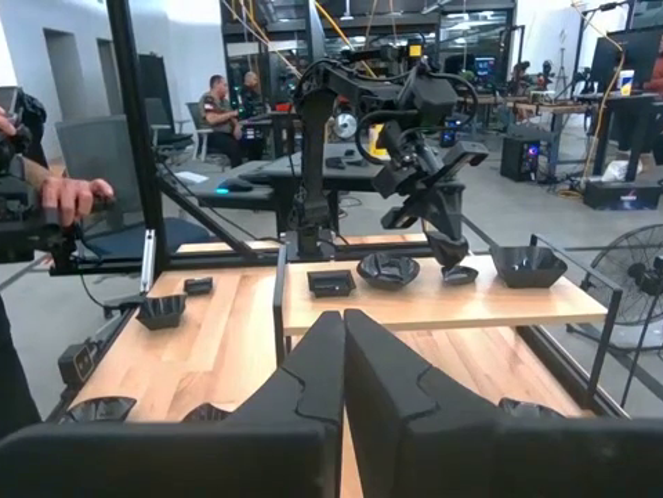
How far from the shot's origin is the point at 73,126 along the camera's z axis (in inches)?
79.69

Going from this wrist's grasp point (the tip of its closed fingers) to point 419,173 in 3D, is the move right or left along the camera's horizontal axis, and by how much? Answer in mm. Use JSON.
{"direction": "right", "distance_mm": 116}

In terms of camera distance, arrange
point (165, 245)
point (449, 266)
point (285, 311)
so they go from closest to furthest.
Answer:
point (285, 311) < point (449, 266) < point (165, 245)

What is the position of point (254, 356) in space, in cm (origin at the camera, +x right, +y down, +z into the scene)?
(-12.6, 17.5, 72.4)

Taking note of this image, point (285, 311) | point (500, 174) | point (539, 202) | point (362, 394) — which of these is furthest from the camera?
point (500, 174)

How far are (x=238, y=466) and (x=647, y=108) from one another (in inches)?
179.42

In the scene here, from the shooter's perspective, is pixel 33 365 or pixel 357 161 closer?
pixel 357 161

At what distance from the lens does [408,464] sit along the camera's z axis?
6.2cm

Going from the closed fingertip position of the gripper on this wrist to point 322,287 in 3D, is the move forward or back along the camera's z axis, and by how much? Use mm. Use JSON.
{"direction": "forward", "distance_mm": 489}

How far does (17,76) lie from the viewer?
4.849 metres

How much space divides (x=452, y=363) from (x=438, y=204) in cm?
25.5

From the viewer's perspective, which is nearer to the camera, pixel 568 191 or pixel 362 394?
pixel 362 394

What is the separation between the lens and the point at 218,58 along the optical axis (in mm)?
5099

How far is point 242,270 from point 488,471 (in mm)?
1030

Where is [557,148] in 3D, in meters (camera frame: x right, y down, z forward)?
(2.402, -1.068, 4.934)

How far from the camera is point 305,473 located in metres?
0.035

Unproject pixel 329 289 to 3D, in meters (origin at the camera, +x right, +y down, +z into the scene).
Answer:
(-0.004, 0.054, 0.594)

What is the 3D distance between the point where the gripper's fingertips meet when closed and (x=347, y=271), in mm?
522

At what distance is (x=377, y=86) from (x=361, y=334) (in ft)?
2.212

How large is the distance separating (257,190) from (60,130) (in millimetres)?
1187

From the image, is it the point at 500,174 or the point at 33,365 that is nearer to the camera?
the point at 33,365

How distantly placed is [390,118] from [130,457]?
2.181 feet

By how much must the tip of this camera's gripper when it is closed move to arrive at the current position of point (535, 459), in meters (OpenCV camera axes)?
(0.014, -0.002, -0.072)

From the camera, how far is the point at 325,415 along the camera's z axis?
0.059 m

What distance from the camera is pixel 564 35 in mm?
4969

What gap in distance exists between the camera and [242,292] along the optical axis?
0.939 meters

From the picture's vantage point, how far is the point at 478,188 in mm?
4767
